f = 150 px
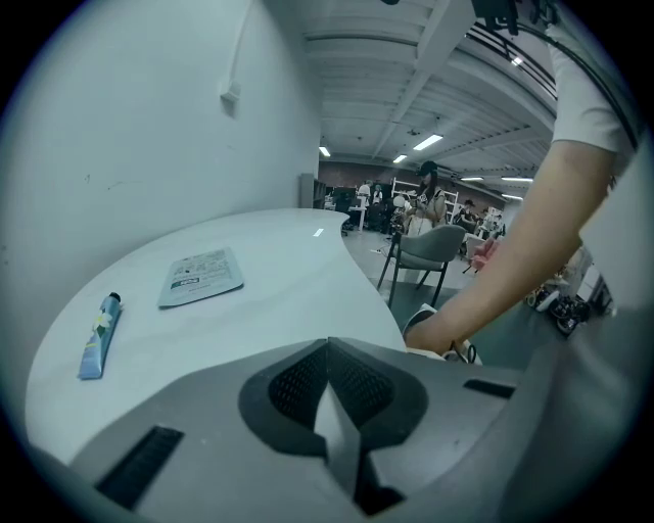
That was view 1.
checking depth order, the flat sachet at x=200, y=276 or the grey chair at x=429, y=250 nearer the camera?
The flat sachet.
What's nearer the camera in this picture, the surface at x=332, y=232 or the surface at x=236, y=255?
The surface at x=236, y=255.
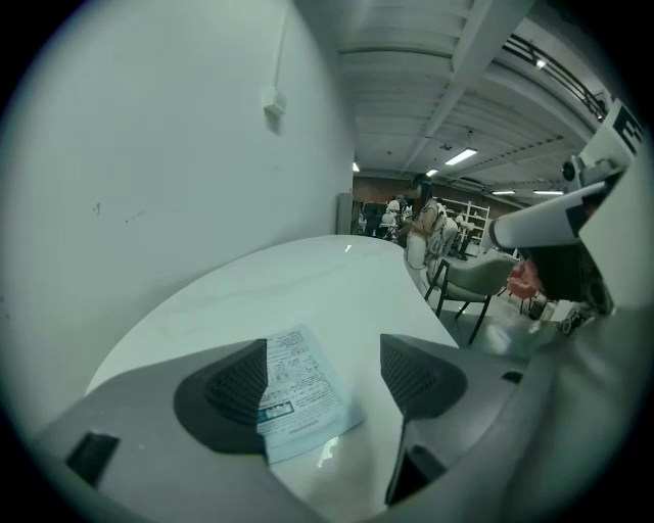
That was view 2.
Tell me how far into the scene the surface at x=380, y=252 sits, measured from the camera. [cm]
62.5 cm.
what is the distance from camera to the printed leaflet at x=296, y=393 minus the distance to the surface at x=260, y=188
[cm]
-37.2 cm.
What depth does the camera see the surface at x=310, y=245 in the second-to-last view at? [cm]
34.7 cm.
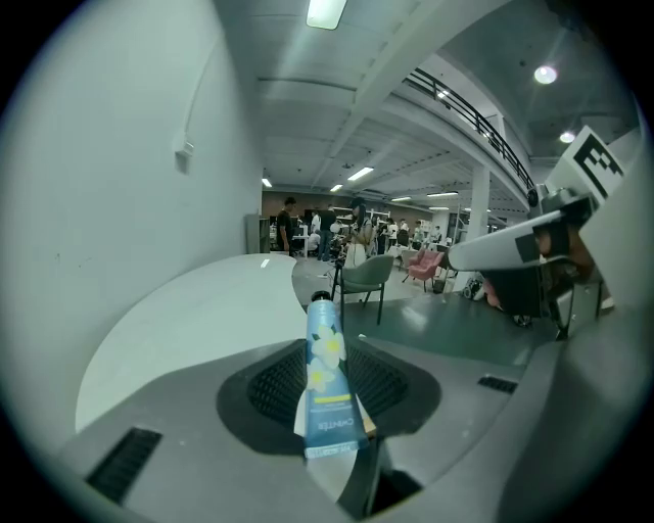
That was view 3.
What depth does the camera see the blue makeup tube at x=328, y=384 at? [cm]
9.4 cm.
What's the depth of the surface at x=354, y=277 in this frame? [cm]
128.4 cm.
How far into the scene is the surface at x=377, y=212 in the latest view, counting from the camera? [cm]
481.1 cm.
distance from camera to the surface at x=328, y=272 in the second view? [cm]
42.3 cm.
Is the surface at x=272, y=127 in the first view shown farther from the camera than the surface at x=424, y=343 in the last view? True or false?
False.
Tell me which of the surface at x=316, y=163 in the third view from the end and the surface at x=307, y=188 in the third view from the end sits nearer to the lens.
The surface at x=307, y=188 in the third view from the end.
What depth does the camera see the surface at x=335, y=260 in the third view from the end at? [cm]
28.7 cm.
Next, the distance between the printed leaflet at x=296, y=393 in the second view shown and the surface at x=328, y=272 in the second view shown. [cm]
31.4 cm.
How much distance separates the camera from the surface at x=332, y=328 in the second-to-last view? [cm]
23.1 cm.
